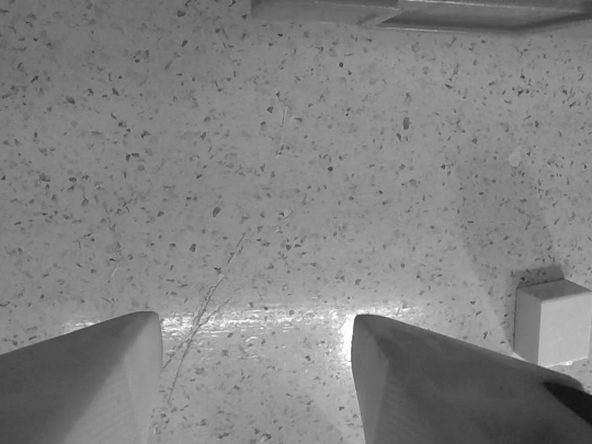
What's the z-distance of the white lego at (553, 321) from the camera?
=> 213mm.
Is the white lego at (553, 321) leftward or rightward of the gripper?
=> Right.
